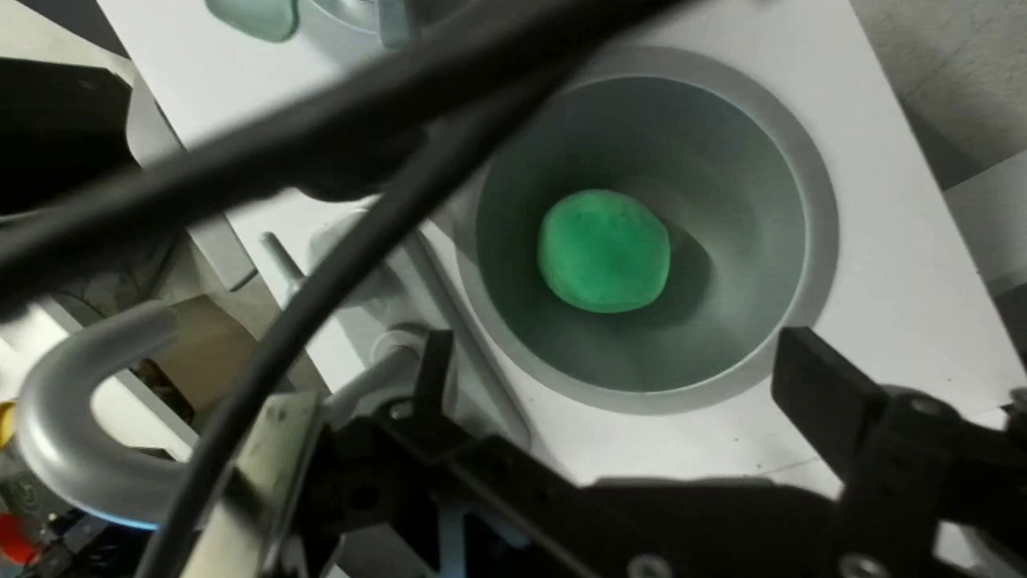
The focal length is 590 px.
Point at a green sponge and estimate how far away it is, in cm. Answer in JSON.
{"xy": [604, 239], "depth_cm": 26.9}
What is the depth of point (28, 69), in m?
1.135
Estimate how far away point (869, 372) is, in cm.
24.9
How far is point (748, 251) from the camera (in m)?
0.263
